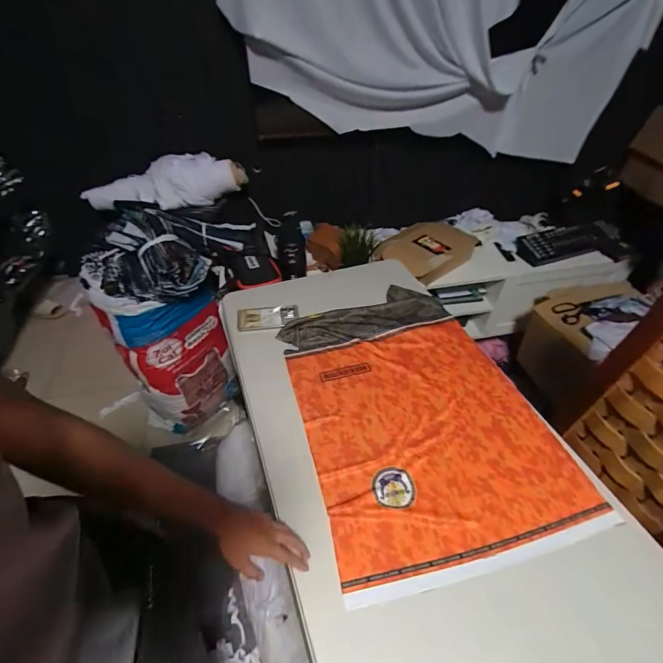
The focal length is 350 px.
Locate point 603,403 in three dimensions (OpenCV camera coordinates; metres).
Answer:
(0.644, 0.170, 0.830)

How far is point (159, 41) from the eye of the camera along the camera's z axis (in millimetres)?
788

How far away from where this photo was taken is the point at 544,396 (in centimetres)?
142.4

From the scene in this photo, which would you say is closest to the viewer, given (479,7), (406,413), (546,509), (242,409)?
(546,509)

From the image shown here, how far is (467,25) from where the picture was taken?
1.04 meters

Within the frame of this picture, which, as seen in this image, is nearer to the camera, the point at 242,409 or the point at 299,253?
the point at 299,253

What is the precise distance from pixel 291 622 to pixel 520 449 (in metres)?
0.78

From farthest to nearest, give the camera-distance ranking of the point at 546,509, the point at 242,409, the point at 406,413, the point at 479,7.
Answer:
the point at 242,409
the point at 479,7
the point at 406,413
the point at 546,509

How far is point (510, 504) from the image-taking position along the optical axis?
2.116ft

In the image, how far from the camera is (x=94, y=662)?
27.0cm

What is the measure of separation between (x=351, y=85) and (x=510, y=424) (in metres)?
1.03

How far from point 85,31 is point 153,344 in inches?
32.08

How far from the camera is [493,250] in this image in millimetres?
1421

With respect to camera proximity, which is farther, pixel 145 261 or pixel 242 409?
pixel 242 409

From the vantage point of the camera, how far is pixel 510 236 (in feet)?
4.77

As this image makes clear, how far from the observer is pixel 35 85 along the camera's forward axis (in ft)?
3.30

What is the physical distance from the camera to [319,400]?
804mm

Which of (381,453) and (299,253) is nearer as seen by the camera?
(381,453)

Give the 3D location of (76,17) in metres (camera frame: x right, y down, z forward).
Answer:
(-0.533, -0.657, 0.734)

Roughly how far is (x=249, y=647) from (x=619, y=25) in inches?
85.37

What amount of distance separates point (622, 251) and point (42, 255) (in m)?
2.81

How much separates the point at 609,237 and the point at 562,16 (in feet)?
2.75

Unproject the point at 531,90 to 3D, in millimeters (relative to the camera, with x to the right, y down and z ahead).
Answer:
(642, -774, 1128)
